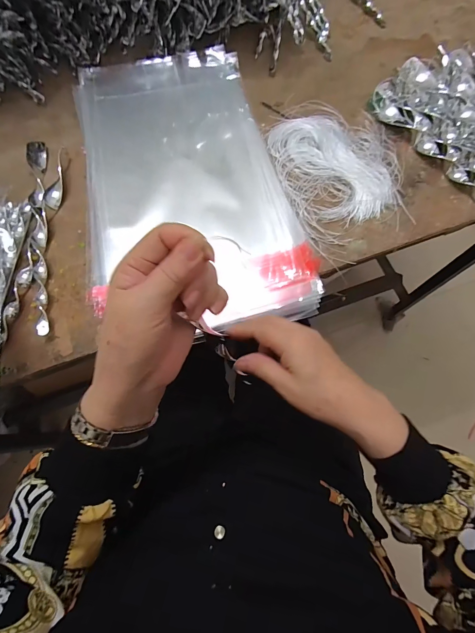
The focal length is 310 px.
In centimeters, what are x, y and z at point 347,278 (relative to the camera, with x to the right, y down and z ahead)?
(36.6, -12.6, 101.4)

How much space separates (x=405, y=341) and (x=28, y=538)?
113.4 cm

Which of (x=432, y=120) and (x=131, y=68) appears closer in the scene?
(x=432, y=120)

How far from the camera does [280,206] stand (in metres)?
0.390

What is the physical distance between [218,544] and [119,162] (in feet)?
1.503

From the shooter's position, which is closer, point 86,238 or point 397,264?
point 86,238

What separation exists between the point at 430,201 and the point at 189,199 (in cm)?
31.7

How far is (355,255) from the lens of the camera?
37.7 cm

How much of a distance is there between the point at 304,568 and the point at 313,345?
0.605 feet

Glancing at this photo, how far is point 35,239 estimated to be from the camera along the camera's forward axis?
376 mm

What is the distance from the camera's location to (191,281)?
0.203 m

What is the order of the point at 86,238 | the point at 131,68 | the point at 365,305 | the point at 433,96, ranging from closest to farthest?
the point at 86,238, the point at 433,96, the point at 131,68, the point at 365,305

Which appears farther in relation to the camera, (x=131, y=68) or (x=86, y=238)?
(x=131, y=68)

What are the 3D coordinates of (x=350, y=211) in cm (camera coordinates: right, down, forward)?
(14.5, -13.5, 39.4)

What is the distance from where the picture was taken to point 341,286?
102.0 centimetres

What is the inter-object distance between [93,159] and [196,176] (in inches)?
5.50

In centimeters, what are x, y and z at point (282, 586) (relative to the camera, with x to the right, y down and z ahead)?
(3.5, 20.8, 23.6)

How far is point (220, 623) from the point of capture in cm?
20.4

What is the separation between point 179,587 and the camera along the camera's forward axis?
0.690 feet

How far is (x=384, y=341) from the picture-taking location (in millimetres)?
1102

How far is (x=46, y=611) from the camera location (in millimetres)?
223

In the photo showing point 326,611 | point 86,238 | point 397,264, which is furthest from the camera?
point 397,264

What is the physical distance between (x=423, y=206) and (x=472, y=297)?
0.845 m
